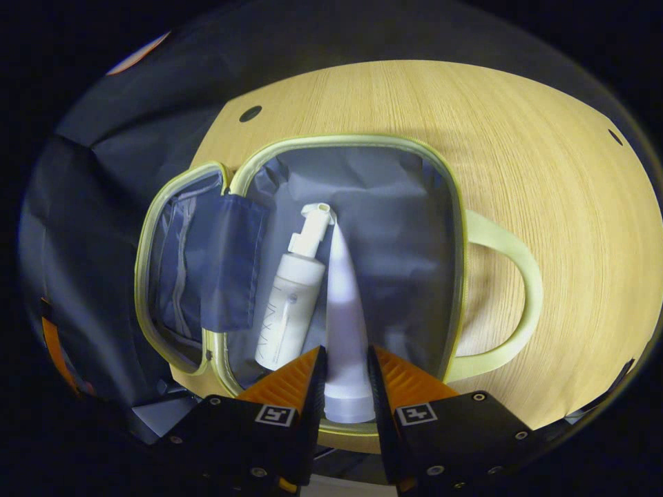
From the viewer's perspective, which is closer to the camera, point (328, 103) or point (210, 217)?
point (210, 217)

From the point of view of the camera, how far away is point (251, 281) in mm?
219

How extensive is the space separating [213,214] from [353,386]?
10.34 inches

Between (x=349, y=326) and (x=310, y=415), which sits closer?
(x=310, y=415)

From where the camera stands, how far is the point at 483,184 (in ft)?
0.667

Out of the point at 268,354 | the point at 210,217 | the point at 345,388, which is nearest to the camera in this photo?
the point at 345,388

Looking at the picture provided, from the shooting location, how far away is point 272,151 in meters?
0.211

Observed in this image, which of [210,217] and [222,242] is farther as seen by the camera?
[210,217]

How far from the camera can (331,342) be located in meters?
0.139

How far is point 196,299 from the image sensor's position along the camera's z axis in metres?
0.233

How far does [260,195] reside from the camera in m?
0.237

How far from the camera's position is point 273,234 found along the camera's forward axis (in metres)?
0.244

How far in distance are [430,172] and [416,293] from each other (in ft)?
0.406

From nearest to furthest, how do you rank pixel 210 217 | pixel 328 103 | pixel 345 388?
pixel 345 388, pixel 210 217, pixel 328 103

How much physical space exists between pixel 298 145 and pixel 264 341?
0.217m

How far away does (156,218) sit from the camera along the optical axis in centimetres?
27.1

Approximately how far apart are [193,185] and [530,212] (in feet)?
1.466

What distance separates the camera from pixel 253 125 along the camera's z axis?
0.344 m

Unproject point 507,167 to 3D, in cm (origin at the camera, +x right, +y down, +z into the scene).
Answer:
(21.6, -11.7, 19.2)

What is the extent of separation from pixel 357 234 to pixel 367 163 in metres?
0.079

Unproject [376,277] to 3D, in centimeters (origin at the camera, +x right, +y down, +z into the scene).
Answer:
(4.2, 3.1, 20.3)

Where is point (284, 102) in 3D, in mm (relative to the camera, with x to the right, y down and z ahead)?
(-92, -315, 329)

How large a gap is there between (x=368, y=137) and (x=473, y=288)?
190mm
